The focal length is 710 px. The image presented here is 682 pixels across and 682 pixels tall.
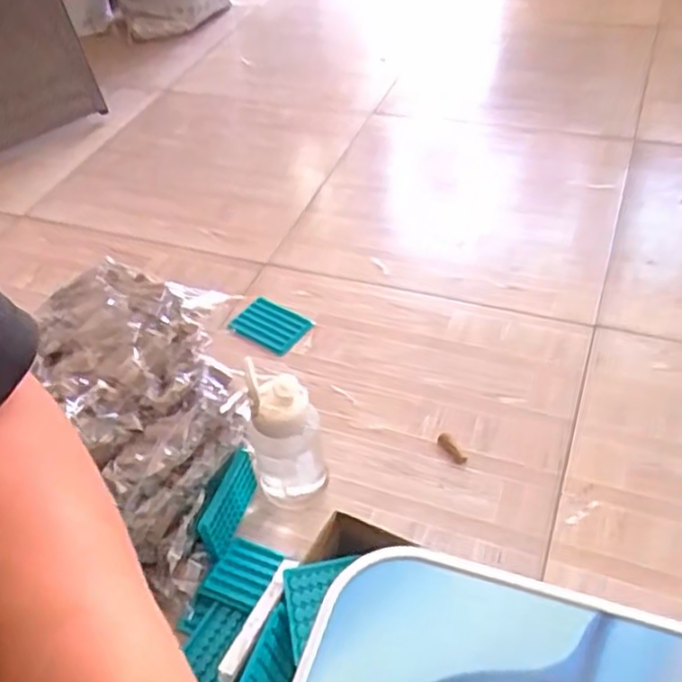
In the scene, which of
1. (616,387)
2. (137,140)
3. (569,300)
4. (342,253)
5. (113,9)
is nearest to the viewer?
(616,387)

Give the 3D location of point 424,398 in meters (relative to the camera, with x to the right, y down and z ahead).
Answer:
(0.124, 0.085, 1.068)

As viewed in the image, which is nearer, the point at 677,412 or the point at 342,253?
the point at 677,412

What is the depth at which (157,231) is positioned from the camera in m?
1.441

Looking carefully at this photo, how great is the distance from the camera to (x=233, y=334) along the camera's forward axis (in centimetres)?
118.3

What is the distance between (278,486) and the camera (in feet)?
3.076

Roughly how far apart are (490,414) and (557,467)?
12.0 centimetres

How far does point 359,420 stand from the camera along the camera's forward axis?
106.2 centimetres

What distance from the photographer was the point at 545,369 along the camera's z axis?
1101 mm

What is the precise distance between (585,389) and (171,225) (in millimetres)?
855

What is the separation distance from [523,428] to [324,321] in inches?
15.04

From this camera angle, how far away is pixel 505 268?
50.54 inches

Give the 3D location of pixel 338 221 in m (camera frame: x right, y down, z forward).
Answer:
(-0.005, -0.239, 1.425)

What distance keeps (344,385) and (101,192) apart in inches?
34.66

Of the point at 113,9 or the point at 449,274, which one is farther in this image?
the point at 113,9

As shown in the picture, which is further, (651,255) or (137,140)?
(137,140)

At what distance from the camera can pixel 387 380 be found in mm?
1096

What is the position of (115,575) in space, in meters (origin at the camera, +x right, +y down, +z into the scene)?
(-0.082, 0.085, 0.260)

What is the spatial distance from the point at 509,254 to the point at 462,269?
11.4 centimetres

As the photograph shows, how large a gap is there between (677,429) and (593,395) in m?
0.120

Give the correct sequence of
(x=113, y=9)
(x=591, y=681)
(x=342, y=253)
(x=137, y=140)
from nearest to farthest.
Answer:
(x=591, y=681)
(x=342, y=253)
(x=137, y=140)
(x=113, y=9)

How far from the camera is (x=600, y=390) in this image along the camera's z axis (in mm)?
1064

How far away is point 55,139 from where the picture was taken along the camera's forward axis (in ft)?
5.688
